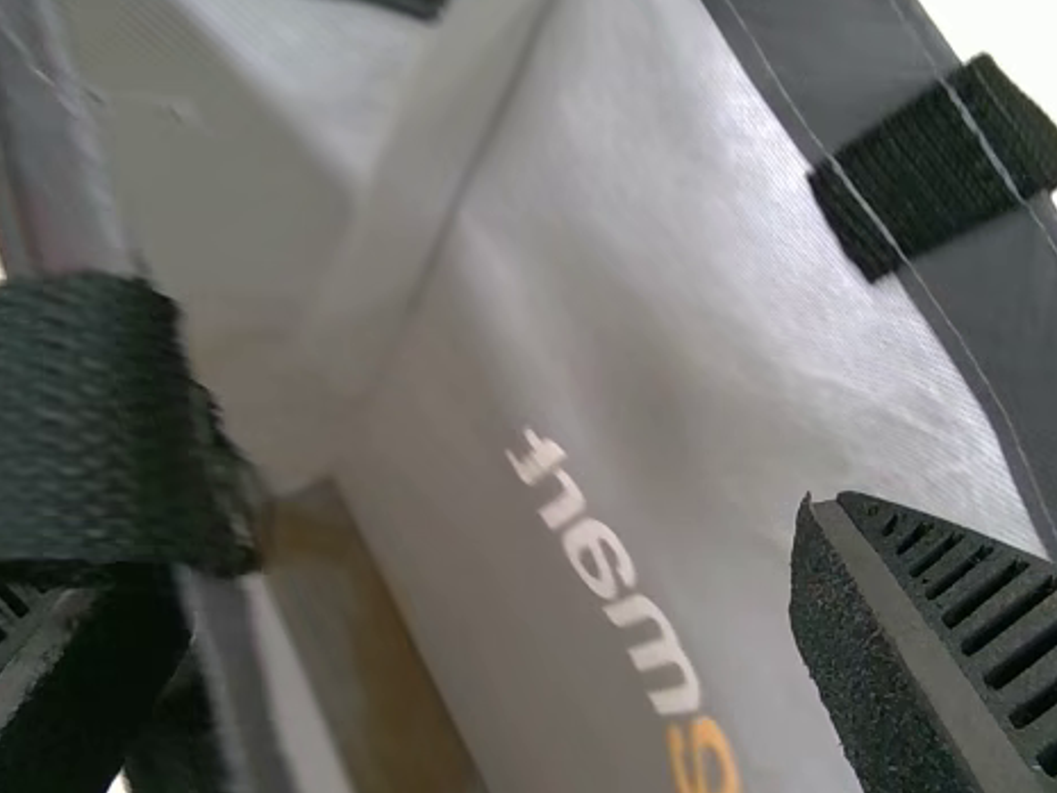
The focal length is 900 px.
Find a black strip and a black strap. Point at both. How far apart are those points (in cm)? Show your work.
Black strip: at (828, 32), depth ≈ 16.6 cm
Black strap: at (969, 148), depth ≈ 15.7 cm
Offset across the image ≈ 3.3 cm
Depth offset = 16.6 − 15.7 = 0.9 cm
Total distance = √(offset across the image² + depth offset²) = √(3.3² + 0.9²) = 3.4 cm
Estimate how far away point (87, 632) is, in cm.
8.7
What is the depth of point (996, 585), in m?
0.09
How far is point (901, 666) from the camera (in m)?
0.08
